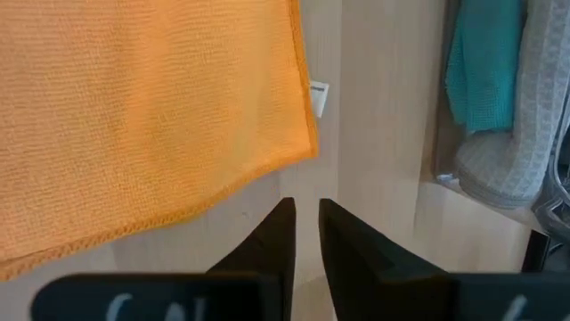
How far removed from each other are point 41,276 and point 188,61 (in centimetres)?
11.9

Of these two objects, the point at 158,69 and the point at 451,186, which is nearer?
the point at 158,69

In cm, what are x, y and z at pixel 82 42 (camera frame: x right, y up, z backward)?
(-8.2, 4.7, -11.6)

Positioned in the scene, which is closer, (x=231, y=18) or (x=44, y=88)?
(x=44, y=88)

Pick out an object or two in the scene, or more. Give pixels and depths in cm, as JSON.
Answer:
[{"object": "teal towel", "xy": [486, 61], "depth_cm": 20.1}]

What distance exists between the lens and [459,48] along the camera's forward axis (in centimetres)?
21.7

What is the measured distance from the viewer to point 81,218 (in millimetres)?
128

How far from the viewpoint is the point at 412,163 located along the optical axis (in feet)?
0.80

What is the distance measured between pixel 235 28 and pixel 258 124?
0.164ft

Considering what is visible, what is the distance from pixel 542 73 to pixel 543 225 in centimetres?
11.7

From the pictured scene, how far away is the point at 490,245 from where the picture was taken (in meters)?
0.37

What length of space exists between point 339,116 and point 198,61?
9.6 cm

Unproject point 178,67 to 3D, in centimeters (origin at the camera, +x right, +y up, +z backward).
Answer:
(-5.0, 4.3, -13.6)

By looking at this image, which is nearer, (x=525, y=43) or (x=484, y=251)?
(x=525, y=43)

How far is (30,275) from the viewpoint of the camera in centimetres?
12.8

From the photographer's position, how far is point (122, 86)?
0.414 ft

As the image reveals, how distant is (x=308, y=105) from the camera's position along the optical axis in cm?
17.1

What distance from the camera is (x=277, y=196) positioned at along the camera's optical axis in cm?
18.3
